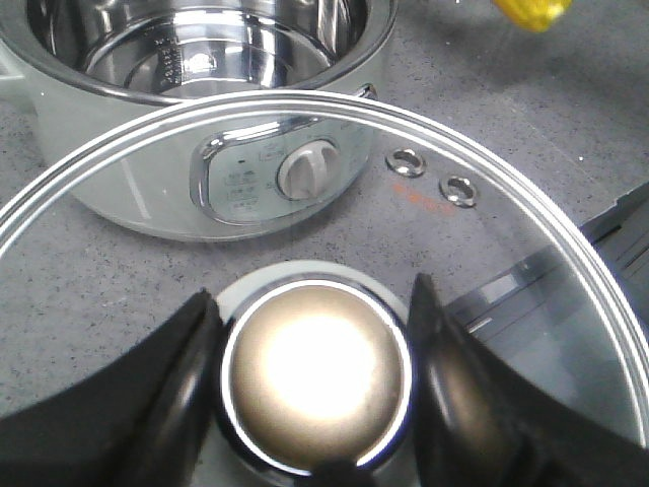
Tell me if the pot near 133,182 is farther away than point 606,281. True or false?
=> True.
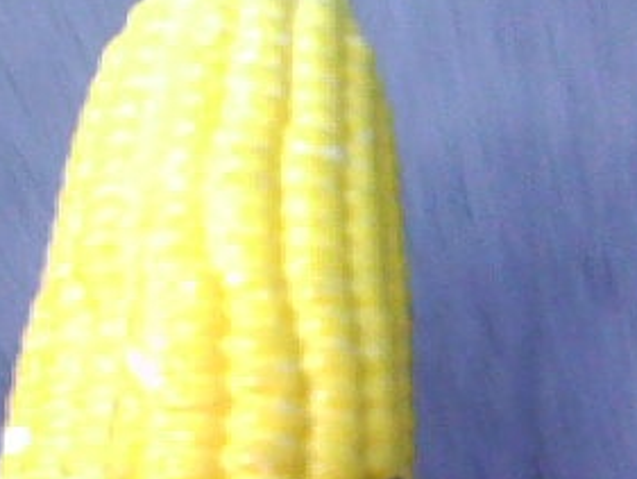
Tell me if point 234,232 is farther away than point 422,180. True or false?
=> False.
